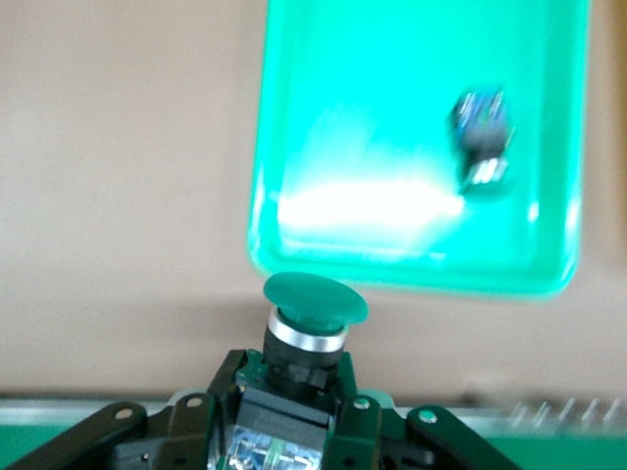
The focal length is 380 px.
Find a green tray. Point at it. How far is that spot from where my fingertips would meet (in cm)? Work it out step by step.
Where the fingertips would meet: at (291, 374), depth ≈ 16.4 cm
Green tray: at (360, 201), depth ≈ 31.5 cm
Forward = object depth - fingertip depth = 31.5 - 16.4 = 15.1 cm
Right of the fingertips ≈ 4.7 cm
Down from the fingertips ≈ -8.9 cm
Distance = √(forward² + right² + down²) = √(15.1² + 4.7² + (-8.9)²) = 18.1 cm
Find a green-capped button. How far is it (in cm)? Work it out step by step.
Position in the image: (318, 305)
Opposite edges: (263, 292), (366, 318)
Apparent size = √((366 - 263)² + (318 - 292)²) = 106 px
Physical size ≈ 4.0 cm
Depth = focal length × physical size / apparent size = 380 × 4.0 / 106 = 14.3 cm
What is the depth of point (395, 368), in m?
0.307
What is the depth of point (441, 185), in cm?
31.4
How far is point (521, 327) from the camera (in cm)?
30.5
